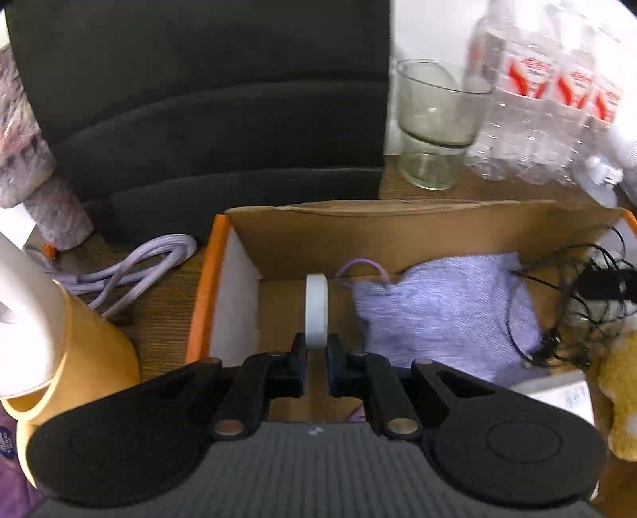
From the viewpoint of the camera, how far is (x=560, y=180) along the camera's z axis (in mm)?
268

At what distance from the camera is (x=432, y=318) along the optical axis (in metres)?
0.16

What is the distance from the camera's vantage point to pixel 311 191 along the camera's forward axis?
0.20m

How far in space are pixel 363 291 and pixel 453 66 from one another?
0.23 metres

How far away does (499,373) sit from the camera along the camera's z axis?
0.15 m

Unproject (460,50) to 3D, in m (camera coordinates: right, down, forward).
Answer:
(0.134, -0.203, 0.201)

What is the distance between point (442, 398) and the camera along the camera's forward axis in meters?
0.07

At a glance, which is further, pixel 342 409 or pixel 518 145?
pixel 518 145

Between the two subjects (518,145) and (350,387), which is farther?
(518,145)

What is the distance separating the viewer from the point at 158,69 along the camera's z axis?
0.12m

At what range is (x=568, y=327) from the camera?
163 mm

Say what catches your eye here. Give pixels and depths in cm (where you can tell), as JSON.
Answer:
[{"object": "orange-rimmed cardboard box", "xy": [358, 235], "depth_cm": 17.5}, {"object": "lilac cloth", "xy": [445, 311], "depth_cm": 16.5}, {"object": "clear glass", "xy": [433, 123]}, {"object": "upright white disc", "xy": [316, 311], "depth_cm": 12.5}]

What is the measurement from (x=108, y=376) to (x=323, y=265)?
158 mm

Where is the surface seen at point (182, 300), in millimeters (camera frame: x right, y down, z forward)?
(-102, 26, 207)

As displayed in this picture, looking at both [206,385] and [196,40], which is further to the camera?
[196,40]

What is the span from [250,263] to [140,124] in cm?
12.2

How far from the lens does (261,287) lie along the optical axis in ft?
0.67

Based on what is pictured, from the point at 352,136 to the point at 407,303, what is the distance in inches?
4.10
